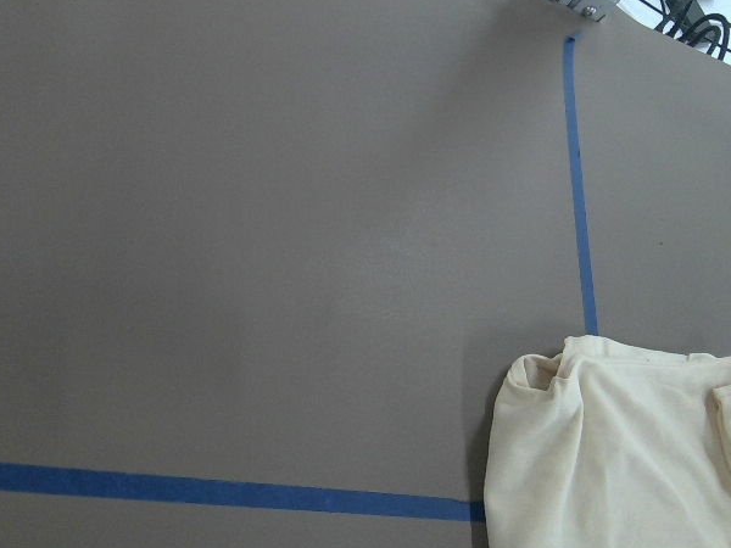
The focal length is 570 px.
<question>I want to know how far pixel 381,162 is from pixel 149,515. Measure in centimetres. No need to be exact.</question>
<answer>roughly 22 centimetres</answer>
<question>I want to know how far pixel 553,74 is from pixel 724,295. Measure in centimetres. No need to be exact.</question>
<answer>roughly 20 centimetres</answer>
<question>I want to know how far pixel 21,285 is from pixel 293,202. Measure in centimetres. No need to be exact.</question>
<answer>roughly 13 centimetres</answer>
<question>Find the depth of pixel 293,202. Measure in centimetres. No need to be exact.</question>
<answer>roughly 30 centimetres</answer>
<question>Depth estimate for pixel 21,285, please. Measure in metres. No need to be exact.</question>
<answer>roughly 0.24 metres</answer>
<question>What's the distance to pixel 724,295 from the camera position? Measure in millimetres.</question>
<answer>roughly 417 millimetres</answer>
